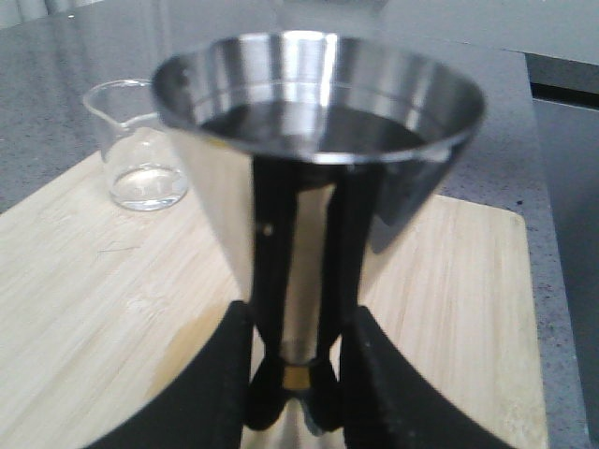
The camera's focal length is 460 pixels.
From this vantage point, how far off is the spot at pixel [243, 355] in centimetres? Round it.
9
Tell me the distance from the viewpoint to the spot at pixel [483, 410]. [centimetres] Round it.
18
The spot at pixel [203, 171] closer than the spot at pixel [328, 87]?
yes
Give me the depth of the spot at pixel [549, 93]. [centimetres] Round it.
66
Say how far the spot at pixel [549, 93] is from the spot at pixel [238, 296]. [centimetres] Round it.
62
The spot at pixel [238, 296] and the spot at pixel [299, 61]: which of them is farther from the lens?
spot at pixel [238, 296]
